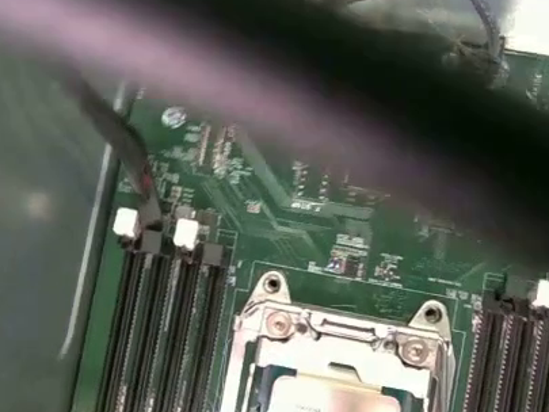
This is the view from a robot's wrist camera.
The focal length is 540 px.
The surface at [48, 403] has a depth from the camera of 18 centimetres.
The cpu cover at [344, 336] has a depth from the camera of 18 centimetres.
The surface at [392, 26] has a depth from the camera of 21 centimetres.
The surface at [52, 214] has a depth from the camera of 16 centimetres.
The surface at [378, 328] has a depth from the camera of 18 centimetres.
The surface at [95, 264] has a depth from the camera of 19 centimetres.
